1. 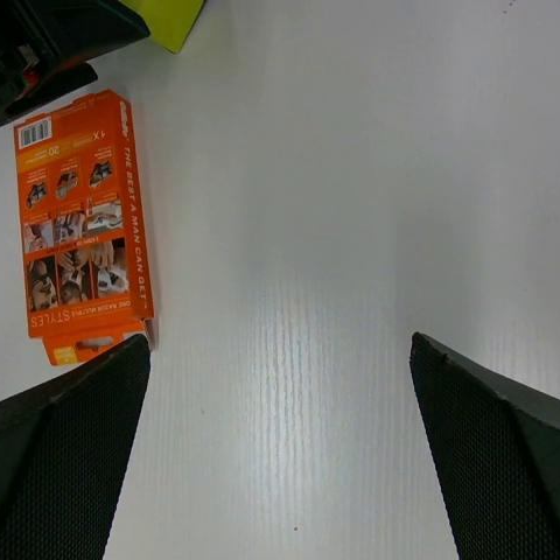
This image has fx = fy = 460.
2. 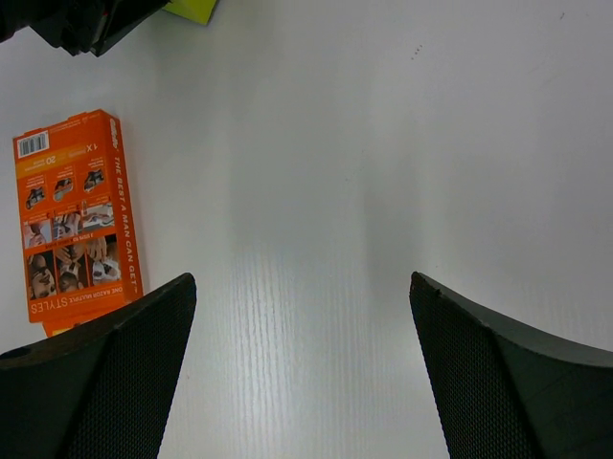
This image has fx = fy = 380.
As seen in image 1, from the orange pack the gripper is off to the right.
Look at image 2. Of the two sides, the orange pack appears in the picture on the left.
